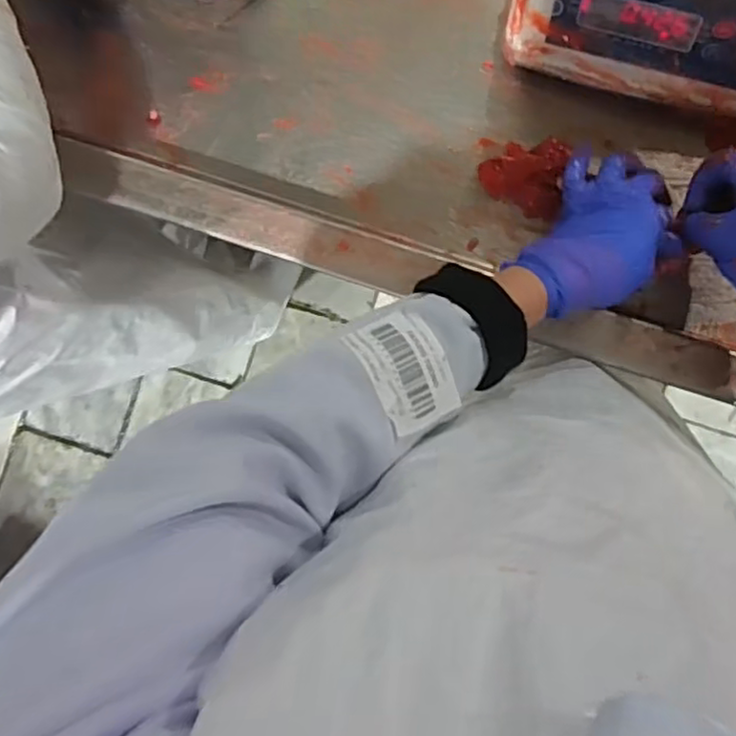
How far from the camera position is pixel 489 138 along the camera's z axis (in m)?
0.536

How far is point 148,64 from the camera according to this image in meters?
0.589

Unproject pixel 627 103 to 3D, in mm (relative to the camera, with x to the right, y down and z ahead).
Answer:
(216, -220, 512)

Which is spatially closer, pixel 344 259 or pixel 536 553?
pixel 536 553

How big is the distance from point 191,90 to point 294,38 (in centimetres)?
9.7

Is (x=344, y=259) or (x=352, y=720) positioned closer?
(x=352, y=720)

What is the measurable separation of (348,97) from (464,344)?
272 millimetres

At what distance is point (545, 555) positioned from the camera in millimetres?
220

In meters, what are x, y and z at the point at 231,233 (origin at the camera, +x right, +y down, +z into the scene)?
(-0.099, -0.109, 0.547)

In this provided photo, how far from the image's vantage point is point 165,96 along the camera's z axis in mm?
587

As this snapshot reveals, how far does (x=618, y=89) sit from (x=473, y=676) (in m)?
0.448

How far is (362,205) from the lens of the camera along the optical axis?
21.86 inches

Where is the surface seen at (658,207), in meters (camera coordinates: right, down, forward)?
(0.213, -0.118, 0.459)

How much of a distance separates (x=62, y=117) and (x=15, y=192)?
0.662ft

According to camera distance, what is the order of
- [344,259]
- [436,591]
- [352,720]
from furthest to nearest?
[344,259] > [436,591] > [352,720]

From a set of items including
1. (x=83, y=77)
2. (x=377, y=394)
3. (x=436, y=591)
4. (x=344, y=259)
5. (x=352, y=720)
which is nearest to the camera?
(x=352, y=720)

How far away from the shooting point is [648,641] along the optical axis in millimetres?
184

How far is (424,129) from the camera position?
54.9 cm

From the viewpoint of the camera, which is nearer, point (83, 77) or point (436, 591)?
point (436, 591)

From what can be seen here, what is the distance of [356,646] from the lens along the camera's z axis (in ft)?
0.678

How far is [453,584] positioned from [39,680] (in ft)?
0.388

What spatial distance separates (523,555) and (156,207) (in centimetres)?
43.3

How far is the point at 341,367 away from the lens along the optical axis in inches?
14.90
